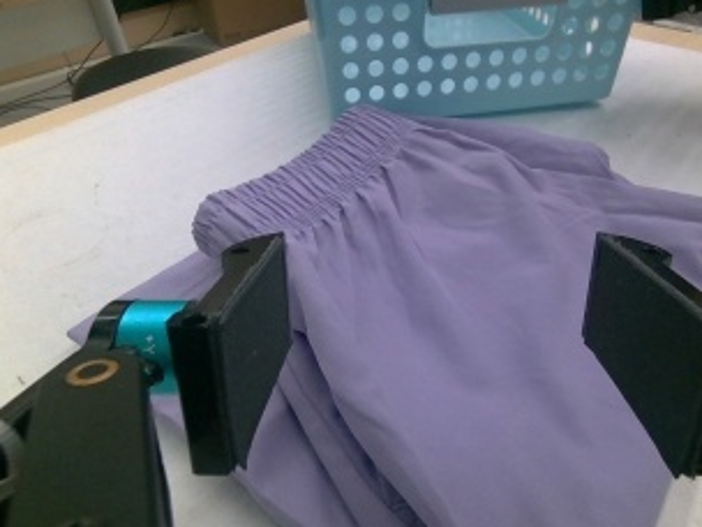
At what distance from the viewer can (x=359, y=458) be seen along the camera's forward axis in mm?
152

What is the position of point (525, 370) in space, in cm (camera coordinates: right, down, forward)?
(6.5, 4.0, 18.1)

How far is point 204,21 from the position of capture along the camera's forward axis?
232.6 centimetres

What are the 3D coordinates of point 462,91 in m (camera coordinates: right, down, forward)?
(0.073, -0.111, 0.319)

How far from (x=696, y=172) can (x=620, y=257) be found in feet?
0.805

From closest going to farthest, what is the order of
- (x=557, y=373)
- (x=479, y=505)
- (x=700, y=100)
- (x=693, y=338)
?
1. (x=693, y=338)
2. (x=479, y=505)
3. (x=557, y=373)
4. (x=700, y=100)

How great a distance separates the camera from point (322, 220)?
0.705 ft

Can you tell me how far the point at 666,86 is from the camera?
1.214 ft

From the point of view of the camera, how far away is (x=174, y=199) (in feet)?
0.921

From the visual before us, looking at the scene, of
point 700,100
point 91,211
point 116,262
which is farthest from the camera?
point 700,100

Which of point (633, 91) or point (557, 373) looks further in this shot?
point (633, 91)

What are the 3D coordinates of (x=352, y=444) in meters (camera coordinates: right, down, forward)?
(0.001, 0.056, 0.155)

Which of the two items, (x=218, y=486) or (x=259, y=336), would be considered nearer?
(x=259, y=336)

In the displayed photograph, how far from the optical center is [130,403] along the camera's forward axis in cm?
6.4

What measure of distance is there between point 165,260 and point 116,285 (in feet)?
0.077

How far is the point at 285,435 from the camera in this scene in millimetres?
163

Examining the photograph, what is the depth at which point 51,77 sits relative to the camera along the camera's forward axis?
1.970m

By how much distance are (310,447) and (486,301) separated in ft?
0.300

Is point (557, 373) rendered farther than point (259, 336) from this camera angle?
Yes

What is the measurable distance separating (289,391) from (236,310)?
0.096m

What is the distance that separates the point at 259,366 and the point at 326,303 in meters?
0.083

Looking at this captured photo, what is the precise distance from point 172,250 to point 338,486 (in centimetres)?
14.7

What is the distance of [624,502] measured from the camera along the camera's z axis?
0.144 meters
